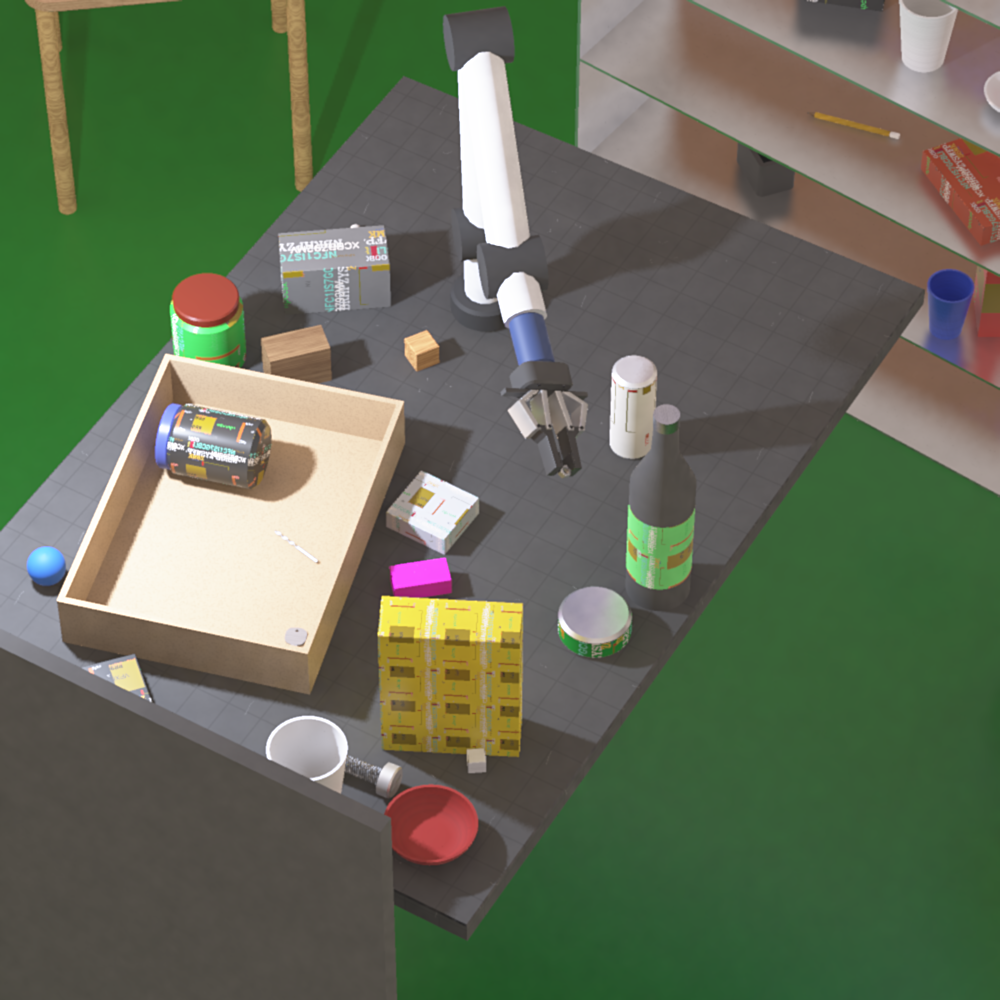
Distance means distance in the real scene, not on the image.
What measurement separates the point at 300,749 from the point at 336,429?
535mm

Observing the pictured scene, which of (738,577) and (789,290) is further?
(738,577)

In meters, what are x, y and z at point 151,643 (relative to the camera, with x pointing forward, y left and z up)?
(4.435, 0.401, -0.165)

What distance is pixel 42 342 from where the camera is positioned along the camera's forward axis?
5.976 metres

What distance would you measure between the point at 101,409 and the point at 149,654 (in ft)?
4.859

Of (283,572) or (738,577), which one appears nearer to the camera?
(283,572)

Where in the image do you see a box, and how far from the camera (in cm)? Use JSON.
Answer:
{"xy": [432, 512], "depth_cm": 457.2}

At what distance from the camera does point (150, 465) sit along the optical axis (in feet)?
15.265

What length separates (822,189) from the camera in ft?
19.288

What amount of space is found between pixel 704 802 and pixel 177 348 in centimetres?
113.8

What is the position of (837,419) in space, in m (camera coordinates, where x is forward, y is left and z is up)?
(4.732, -0.414, 0.099)

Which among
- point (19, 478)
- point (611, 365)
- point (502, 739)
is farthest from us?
point (19, 478)

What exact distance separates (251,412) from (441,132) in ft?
1.801

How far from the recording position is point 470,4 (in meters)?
6.486

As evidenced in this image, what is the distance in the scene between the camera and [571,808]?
17.700ft

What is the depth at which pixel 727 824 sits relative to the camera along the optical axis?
17.643ft

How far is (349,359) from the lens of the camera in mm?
4772

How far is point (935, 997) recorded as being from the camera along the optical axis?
5.191 meters
